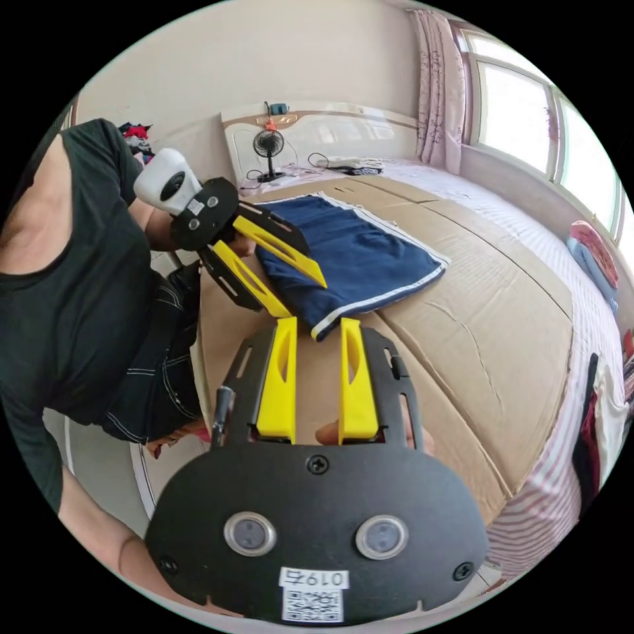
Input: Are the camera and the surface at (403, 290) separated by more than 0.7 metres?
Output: no
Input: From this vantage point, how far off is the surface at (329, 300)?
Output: 32.1 centimetres
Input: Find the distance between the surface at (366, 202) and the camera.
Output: 76.1 centimetres
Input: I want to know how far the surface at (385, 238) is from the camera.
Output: 47.6 centimetres
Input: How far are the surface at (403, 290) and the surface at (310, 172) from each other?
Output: 177.5 centimetres
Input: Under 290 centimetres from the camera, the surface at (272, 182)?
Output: yes
